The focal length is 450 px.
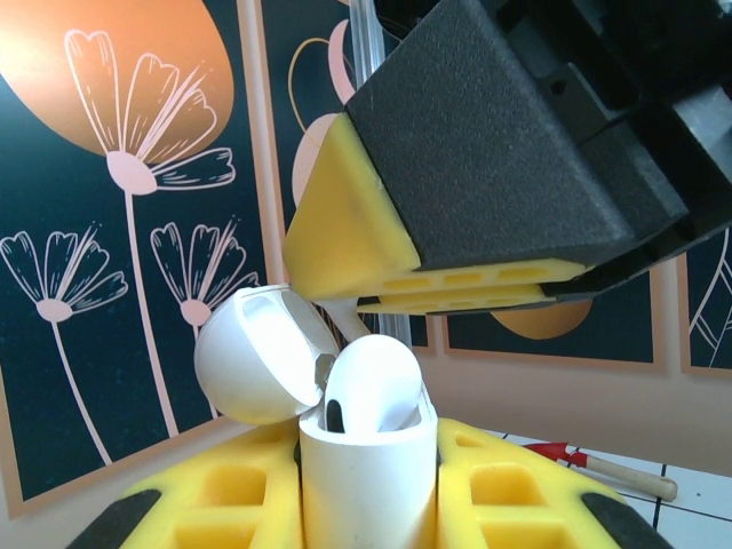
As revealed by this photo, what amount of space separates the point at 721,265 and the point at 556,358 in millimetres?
243

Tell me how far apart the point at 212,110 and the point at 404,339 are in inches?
19.80

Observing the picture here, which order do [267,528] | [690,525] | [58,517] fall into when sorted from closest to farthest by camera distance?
1. [267,528]
2. [58,517]
3. [690,525]

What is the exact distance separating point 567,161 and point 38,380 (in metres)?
0.49

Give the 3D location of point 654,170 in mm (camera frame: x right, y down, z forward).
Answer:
(50, -18, 77)

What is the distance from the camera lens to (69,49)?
43.8cm

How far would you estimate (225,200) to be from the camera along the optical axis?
1.895ft

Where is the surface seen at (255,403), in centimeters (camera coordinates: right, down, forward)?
(-1.7, 2.0, 7.1)

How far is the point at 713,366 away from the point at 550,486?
0.66 metres

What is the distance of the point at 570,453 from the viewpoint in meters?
0.55

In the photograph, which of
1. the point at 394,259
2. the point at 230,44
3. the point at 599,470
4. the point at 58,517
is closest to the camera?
the point at 394,259

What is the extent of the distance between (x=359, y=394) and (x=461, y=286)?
0.04m

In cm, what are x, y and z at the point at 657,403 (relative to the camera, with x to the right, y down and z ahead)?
(39.9, 17.1, 60.9)

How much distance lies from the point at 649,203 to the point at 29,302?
48.5 cm

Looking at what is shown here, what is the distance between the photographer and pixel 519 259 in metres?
0.08

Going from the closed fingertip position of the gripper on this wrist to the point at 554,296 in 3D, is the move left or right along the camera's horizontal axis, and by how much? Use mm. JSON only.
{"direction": "right", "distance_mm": 50}

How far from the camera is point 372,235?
85 mm

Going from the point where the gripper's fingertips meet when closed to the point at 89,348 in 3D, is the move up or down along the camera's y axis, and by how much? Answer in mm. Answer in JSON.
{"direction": "down", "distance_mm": 37}

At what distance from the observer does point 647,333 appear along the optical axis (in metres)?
0.61

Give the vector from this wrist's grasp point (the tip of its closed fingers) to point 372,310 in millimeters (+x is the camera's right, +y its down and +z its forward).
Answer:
(1, -25, 37)

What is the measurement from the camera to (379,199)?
8.4 centimetres

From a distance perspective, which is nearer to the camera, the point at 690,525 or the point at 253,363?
the point at 253,363

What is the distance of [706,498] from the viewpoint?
48.6 cm

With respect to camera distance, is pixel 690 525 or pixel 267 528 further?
pixel 690 525

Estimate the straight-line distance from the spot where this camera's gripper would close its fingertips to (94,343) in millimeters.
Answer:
449

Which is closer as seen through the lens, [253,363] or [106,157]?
[253,363]

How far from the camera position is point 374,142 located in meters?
0.09
